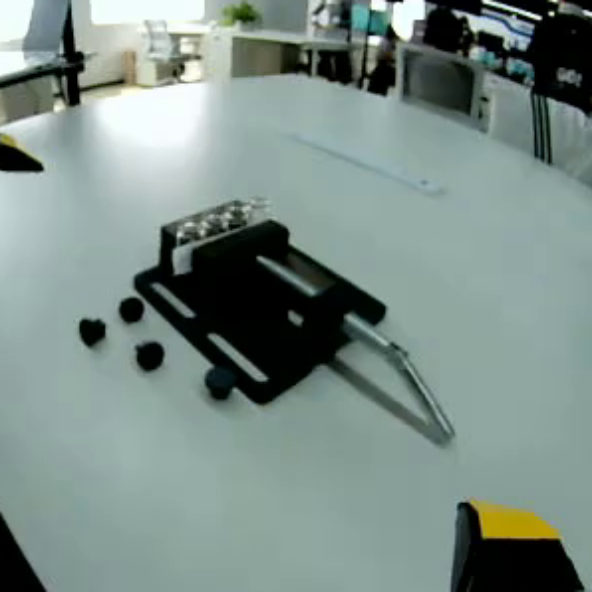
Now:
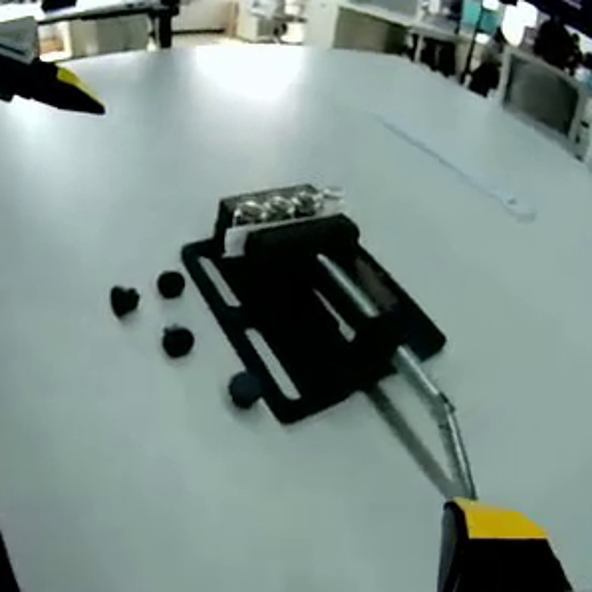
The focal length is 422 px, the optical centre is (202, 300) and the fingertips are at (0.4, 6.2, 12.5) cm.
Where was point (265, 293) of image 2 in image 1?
[216, 300]
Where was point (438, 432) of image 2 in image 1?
[398, 377]
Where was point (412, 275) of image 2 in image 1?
[343, 262]
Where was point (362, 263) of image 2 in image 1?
[296, 258]
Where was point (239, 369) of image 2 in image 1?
[209, 367]
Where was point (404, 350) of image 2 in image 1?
[351, 317]
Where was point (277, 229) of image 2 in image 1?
[215, 242]
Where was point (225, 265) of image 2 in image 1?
[176, 283]
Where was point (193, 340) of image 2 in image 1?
[163, 351]
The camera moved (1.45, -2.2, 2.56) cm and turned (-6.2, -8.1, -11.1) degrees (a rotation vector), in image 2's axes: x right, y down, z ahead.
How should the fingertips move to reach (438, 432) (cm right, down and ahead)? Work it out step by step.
In image 1: (398, 377)
Lens distortion: too large to triangulate
Estimated depth ≈ 21.5 cm
Right of the camera ≈ 14.0 cm
Down from the camera ≈ 7.8 cm
Offset = (right, down, depth) - fingertips = (14.0, 7.8, 21.5) - (0.4, 6.2, 12.5) = (13.6, 1.6, 9.0) cm
Between the fingers? no
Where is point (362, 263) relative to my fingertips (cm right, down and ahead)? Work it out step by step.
In image 1: (296, 258)
Lens distortion: small
Without the rotation = (296, 258) rotated by (6.2, 8.1, 11.1) degrees = (374, 235)
Shift in y = 235 - 263 = -28 px
Pixels from centre = 235 - 300 = -65 px
Depth = (focal length * move down - pixels from centre * move ahead) / shift = (422 * (-2.2) - (-65) * 2.56) / (-28) = (-928.4 - (-166.4)) / (-28) = -762 / (-28) = 27.2 cm
Right of the camera ≈ 10.8 cm
Down from the camera ≈ -2.5 cm
Offset = (right, down, depth) - fingertips = (10.8, -2.5, 27.2) - (0.4, 6.2, 12.5) = (10.4, -8.7, 14.7) cm
Between the fingers? no
